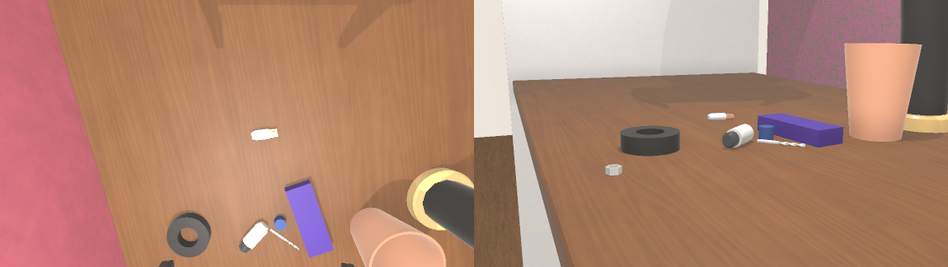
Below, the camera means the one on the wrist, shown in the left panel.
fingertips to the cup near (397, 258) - 33 centimeters.
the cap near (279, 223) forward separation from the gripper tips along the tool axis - 24 centimeters.
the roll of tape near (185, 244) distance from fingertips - 32 centimeters.
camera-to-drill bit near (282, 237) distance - 44 centimeters.
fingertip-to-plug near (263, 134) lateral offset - Right by 1 centimeter.
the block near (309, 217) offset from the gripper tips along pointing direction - 24 centimeters.
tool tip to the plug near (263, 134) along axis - 27 centimeters.
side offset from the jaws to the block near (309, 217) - Right by 8 centimeters.
